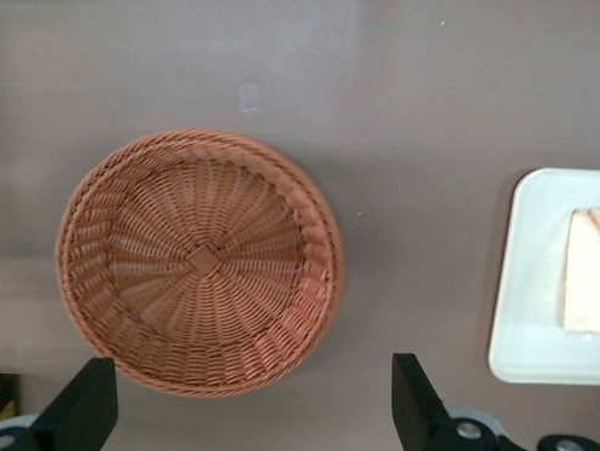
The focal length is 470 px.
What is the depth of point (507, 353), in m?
0.57
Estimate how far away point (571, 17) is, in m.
0.49
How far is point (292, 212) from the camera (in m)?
0.51
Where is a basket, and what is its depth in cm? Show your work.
Position in the image: (201, 256)
Edge pixels: (57, 263), (343, 263)
Apparent span = 343 - 57 = 286 px
Real span ≈ 29.3 cm
Distance = focal length · real span / apparent span = 470 · 29.3 / 286 = 48.2 cm
